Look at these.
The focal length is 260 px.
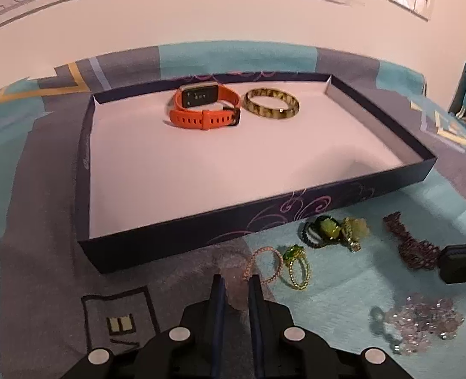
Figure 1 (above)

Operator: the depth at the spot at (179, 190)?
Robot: 179 millimeters
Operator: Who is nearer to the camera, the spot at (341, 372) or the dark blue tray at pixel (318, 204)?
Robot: the spot at (341, 372)
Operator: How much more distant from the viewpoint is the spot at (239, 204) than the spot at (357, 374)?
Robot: 76 millimeters
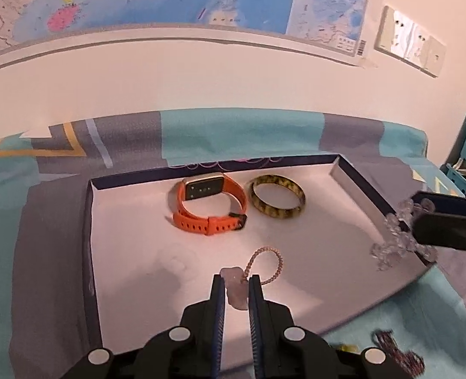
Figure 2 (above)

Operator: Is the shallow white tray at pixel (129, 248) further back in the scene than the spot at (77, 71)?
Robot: no
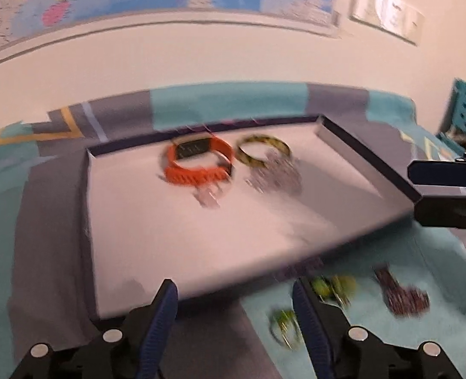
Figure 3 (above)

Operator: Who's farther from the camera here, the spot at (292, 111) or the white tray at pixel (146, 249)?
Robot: the spot at (292, 111)
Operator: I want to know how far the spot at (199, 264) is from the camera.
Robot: 177 millimeters
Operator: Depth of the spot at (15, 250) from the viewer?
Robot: 164 millimeters
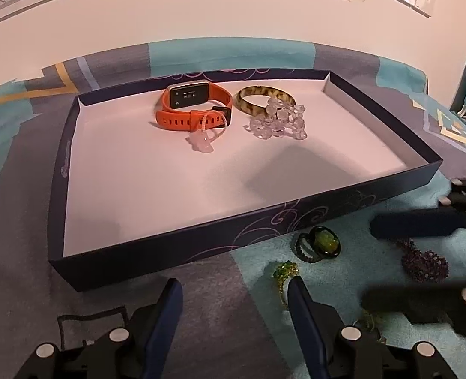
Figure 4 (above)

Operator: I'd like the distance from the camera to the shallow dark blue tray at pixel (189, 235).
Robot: 116 millimeters
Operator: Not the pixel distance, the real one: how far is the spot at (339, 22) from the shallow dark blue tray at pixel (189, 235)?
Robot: 444 millimeters
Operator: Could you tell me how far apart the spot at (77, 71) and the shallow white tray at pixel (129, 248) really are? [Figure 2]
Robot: 214 millimeters
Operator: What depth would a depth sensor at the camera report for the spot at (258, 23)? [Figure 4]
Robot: 330 millimeters
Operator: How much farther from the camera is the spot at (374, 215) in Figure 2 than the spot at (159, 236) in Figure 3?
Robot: 83 millimeters
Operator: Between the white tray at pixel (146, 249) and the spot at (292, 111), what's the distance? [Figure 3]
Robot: 336 millimeters
